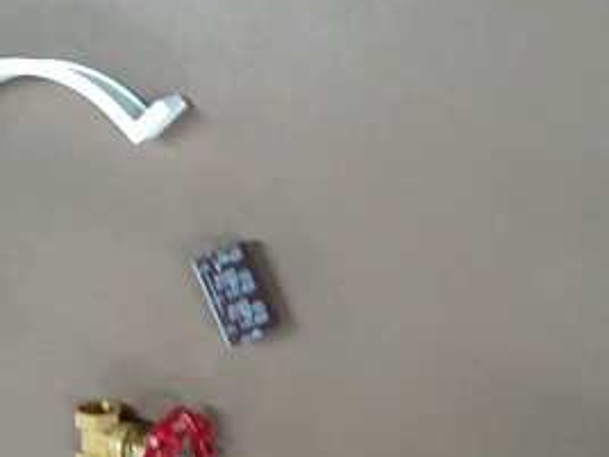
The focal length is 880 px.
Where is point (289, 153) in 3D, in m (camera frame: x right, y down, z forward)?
(-0.007, -0.037, 0.439)

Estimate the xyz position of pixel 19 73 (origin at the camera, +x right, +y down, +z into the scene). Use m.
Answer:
(-0.144, -0.078, 0.448)

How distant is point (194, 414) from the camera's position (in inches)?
17.88

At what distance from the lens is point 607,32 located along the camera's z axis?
39.9cm

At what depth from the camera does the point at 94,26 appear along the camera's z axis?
1.478ft

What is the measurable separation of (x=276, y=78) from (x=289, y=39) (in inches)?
0.77

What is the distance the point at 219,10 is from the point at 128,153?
8.6 centimetres

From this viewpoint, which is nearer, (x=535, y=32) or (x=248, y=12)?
(x=535, y=32)

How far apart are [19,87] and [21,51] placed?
1.9 cm

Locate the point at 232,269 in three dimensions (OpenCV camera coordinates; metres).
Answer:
(-0.035, 0.020, 0.428)

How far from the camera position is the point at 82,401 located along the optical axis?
1.593 ft

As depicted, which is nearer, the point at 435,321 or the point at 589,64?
the point at 589,64

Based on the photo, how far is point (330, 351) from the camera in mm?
449

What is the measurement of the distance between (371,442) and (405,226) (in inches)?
4.51

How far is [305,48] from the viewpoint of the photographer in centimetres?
42.9

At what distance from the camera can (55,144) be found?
0.47m

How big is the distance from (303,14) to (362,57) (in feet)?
0.12

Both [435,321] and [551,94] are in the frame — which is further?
[435,321]

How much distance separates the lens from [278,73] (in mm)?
434

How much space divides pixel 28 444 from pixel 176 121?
0.678 feet

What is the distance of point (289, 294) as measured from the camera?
0.45m
